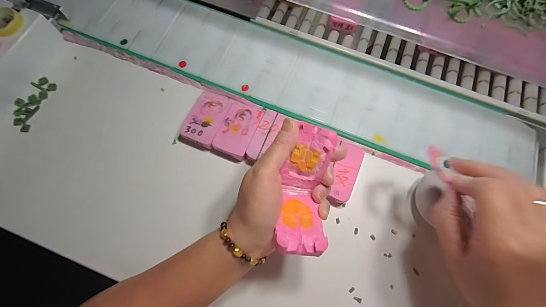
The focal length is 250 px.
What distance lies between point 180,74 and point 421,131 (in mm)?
341

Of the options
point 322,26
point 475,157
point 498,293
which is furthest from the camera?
point 322,26

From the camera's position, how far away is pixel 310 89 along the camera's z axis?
35.3 cm

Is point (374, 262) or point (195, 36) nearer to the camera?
point (374, 262)

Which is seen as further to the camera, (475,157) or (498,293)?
(475,157)

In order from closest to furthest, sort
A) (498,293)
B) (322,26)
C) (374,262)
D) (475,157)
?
(498,293), (374,262), (475,157), (322,26)

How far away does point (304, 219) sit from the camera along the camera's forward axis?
238 millimetres

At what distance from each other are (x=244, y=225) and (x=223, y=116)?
0.158 meters

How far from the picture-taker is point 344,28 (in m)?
0.385

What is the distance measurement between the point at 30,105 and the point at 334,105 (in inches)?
16.18

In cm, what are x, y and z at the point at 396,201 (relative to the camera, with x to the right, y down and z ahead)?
(15.7, 6.1, 32.2)

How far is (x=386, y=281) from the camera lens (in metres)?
0.292

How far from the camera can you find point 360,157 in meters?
0.317

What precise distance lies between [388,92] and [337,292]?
26.5 centimetres

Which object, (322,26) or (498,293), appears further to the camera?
(322,26)

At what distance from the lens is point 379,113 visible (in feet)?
1.130

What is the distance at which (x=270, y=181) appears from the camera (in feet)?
0.735

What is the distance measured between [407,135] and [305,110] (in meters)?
0.140

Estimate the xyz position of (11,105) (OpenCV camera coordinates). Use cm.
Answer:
(-35.0, -6.5, 33.9)

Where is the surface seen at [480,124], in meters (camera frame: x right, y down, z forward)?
(0.280, -0.039, 0.342)

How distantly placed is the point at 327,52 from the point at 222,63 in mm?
153

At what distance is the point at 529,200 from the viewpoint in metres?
0.183

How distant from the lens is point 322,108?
346 millimetres
